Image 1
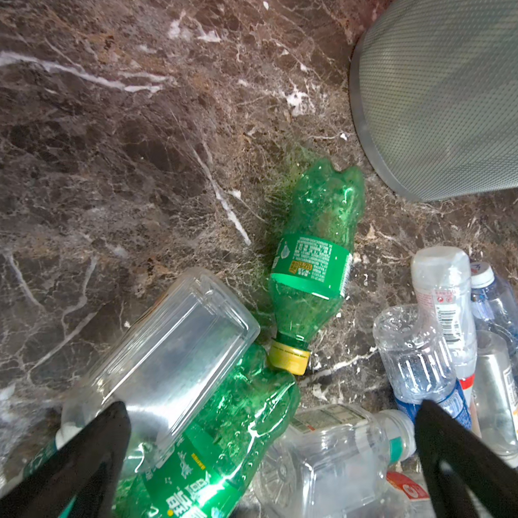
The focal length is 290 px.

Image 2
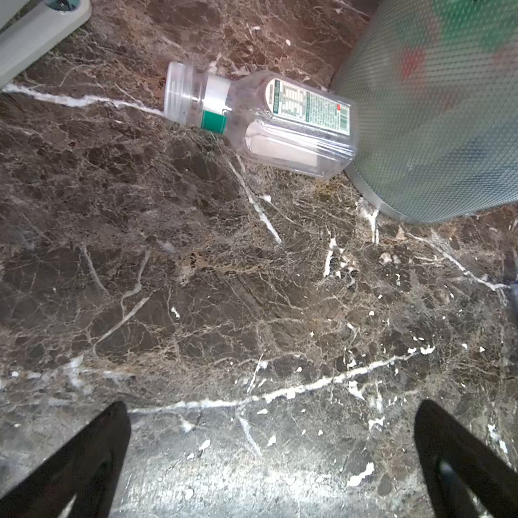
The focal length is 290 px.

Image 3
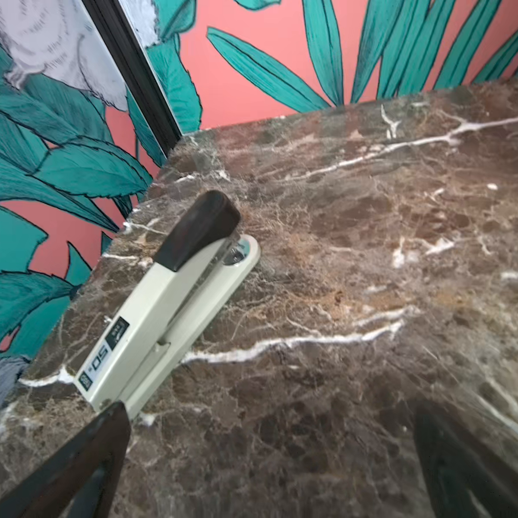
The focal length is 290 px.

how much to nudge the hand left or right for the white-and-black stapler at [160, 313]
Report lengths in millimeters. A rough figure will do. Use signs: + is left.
66
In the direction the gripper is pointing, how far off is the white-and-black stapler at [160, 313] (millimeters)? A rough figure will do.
86
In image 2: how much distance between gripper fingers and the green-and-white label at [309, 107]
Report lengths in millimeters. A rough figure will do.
219
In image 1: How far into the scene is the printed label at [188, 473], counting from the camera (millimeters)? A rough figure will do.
166
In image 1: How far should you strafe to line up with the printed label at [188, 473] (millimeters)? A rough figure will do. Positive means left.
45
